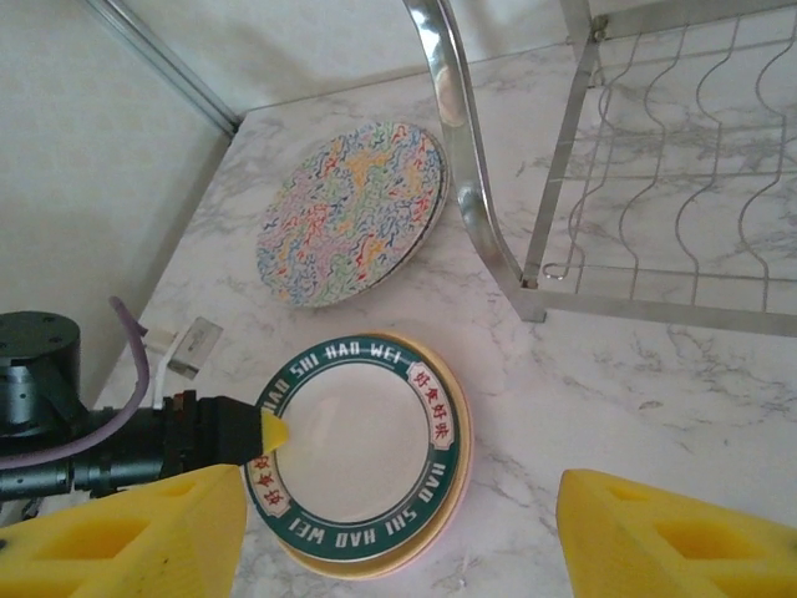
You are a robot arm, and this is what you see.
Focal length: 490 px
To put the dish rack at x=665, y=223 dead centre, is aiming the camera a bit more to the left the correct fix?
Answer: No.
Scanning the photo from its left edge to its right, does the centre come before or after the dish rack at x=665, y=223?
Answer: Before.
